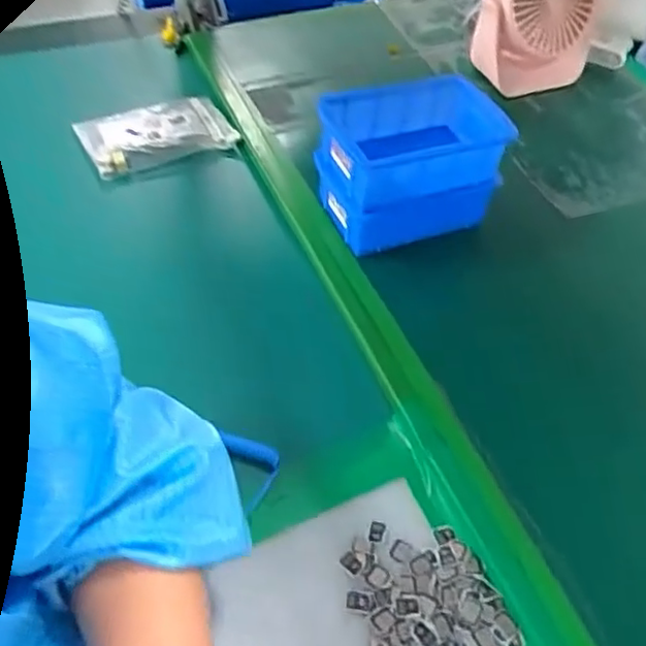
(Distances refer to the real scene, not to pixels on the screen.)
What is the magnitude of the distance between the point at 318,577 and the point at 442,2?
0.639m

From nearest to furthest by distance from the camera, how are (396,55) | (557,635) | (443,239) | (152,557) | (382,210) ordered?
1. (152,557)
2. (557,635)
3. (382,210)
4. (443,239)
5. (396,55)

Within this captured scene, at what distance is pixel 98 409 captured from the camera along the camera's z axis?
13.23 inches

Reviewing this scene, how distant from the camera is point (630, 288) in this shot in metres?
0.662

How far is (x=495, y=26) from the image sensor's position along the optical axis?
702 millimetres

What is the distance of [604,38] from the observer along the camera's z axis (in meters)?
0.785

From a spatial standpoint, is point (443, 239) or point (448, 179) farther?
point (443, 239)

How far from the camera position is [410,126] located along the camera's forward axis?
59.2 cm

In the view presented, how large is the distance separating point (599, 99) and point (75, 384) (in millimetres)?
658

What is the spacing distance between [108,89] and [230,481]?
0.575 meters

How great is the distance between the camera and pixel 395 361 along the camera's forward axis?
52.6 cm

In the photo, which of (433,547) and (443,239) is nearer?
(433,547)

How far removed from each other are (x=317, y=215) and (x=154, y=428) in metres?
0.305

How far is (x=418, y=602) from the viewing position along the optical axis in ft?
1.390

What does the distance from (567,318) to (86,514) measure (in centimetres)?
51.8

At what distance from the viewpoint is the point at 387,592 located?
42.7 cm

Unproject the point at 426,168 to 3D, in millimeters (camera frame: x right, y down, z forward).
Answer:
(79, -117, 524)

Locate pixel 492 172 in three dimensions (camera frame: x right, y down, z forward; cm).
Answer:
(14.0, -12.3, 56.6)

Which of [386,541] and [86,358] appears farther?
[386,541]

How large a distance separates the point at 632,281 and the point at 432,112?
256mm

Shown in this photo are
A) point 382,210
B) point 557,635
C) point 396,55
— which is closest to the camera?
point 557,635

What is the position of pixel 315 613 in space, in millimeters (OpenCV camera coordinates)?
(-5, 176, 417)

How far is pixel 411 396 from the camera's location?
51.3 cm
